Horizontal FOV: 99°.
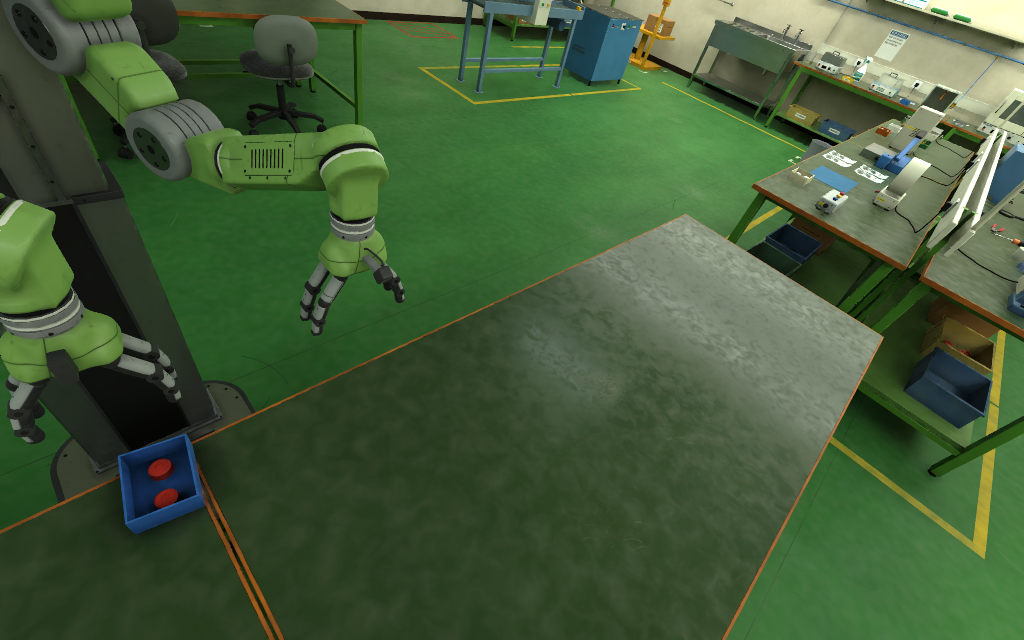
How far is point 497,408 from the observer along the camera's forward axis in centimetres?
96.5

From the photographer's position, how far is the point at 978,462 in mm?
2287

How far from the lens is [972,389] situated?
2303mm

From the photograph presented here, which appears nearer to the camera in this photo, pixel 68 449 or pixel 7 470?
pixel 68 449

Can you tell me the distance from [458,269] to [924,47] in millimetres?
6706

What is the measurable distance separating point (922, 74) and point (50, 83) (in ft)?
25.899

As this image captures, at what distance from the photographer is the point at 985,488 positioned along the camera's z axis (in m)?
2.164

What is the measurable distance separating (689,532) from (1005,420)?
3.098 m

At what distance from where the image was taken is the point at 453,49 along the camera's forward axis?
5.445 meters

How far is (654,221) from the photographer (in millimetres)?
3389

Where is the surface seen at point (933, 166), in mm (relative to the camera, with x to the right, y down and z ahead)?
(3103, -1130, 3242)

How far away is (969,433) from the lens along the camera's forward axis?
211.2 cm

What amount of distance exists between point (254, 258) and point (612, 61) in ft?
17.237

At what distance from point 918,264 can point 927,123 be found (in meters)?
1.967

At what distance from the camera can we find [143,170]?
2.445 metres

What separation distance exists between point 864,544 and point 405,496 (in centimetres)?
199.8

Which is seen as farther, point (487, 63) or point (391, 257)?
point (487, 63)

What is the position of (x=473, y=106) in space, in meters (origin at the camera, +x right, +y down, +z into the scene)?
(-0.371, -2.057, 4.242)

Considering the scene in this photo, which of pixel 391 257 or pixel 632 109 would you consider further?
pixel 632 109

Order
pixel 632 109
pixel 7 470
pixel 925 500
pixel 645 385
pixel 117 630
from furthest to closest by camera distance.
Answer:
1. pixel 632 109
2. pixel 925 500
3. pixel 7 470
4. pixel 645 385
5. pixel 117 630

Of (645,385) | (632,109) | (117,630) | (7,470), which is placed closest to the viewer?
(117,630)

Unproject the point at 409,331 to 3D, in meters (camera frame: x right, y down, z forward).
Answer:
(-0.477, 0.054, 2.050)

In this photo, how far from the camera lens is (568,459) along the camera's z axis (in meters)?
0.915
